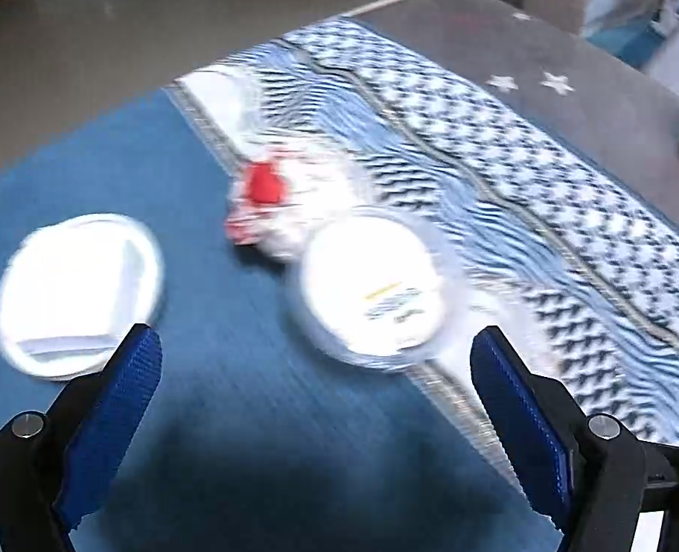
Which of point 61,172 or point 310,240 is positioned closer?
point 310,240

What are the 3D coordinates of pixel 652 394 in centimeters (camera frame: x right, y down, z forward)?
(14.3, 6.0, 17.1)

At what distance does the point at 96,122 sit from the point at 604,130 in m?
0.379

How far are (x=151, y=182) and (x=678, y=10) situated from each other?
159.6cm

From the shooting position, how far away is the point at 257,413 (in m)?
0.180

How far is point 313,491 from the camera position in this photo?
162 mm

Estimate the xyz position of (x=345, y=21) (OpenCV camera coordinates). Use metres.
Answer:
(0.007, -0.222, 0.360)

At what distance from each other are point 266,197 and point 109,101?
5.417 feet

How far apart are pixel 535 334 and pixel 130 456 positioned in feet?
0.599

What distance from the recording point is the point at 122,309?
6.63 inches

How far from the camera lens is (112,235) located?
187 millimetres

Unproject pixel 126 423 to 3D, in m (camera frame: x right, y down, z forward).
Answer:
(-0.045, 0.034, 0.089)

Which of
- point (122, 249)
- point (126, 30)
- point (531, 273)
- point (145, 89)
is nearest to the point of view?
point (122, 249)

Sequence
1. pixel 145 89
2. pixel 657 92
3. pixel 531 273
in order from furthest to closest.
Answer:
pixel 145 89 > pixel 657 92 > pixel 531 273

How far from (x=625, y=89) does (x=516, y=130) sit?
0.156 metres

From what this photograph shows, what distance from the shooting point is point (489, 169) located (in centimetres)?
25.3

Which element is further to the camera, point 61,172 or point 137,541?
point 61,172

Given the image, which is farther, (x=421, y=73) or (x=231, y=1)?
(x=231, y=1)

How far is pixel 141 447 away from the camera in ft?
0.557

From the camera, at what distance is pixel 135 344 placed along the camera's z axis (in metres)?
0.100

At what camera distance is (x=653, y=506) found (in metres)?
0.063

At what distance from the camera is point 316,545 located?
0.150m

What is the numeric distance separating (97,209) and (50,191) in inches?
1.96
